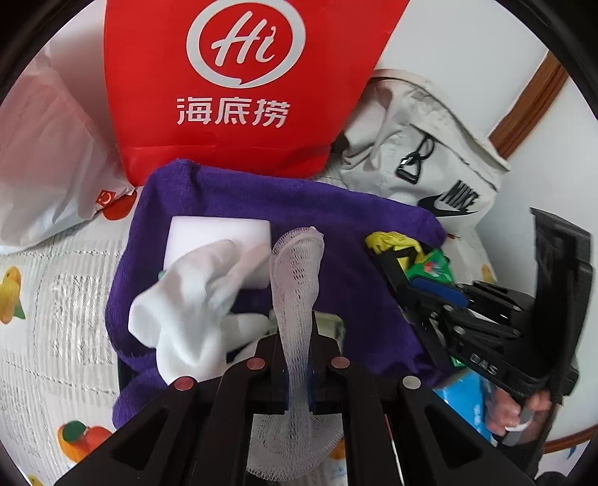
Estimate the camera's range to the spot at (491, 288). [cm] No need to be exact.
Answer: 16 centimeters
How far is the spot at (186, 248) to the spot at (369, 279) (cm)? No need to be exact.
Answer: 17 centimeters
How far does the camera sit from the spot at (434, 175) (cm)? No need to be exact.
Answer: 23 centimeters
